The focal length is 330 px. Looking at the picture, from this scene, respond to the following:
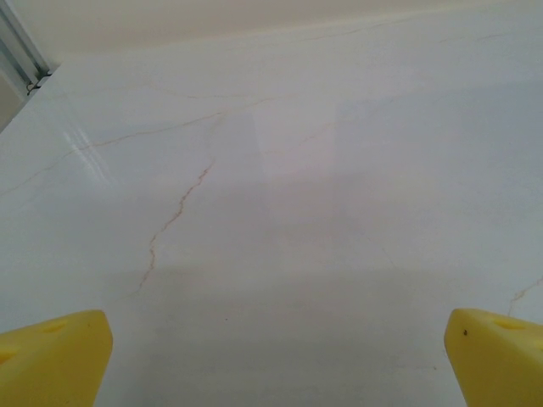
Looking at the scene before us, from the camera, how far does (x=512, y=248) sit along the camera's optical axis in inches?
6.65

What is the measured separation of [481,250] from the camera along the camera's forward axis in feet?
0.559

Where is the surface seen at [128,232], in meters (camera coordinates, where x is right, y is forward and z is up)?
(-0.089, 0.207, -0.018)

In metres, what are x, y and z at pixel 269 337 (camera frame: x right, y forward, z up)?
(-0.001, 0.154, -0.062)

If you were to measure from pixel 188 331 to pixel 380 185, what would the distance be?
139 mm

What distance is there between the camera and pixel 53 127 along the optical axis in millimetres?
300

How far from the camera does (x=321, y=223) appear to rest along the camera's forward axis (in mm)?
194

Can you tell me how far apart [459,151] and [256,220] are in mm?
142

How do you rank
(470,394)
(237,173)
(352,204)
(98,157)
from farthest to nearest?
(98,157) > (237,173) > (352,204) > (470,394)

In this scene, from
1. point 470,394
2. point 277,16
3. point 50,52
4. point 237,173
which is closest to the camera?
point 470,394

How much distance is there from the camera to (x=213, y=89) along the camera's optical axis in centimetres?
31.0

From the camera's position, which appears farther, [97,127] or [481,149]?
[97,127]

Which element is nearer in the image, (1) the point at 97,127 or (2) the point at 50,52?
(1) the point at 97,127

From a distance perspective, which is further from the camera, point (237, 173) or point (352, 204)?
point (237, 173)

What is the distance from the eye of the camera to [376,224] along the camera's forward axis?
18.9cm

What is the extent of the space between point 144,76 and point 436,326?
0.340 meters

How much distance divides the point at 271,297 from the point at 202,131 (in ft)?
0.508

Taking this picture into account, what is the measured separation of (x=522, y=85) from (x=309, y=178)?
0.192m

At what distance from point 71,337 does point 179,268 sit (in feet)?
0.337

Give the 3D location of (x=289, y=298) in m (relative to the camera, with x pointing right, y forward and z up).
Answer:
(0.009, 0.166, -0.047)

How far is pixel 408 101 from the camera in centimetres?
26.2

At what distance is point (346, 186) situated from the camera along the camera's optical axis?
21.0cm

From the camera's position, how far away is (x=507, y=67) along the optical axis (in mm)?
277
